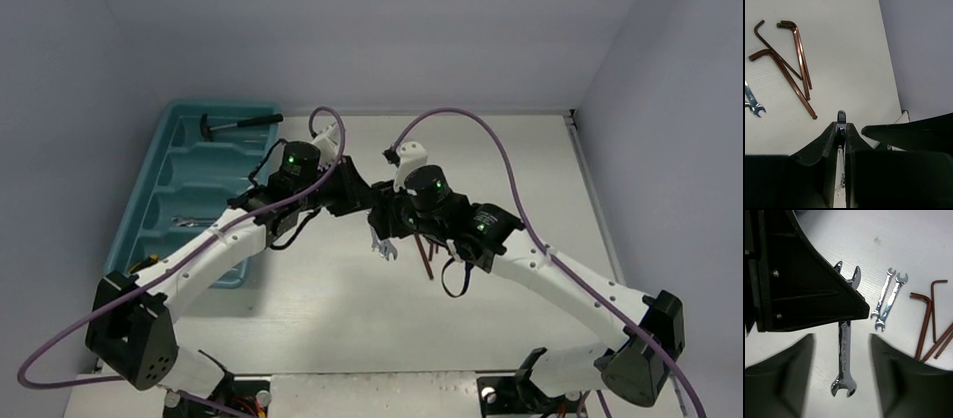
left/right distance from the fingertips to the silver wrench at 845,357
Use cm.
Answer: right: 0.4 cm
At what distance from the camera does the silver wrench at 845,357 appear (cm)?
Answer: about 16.4 cm
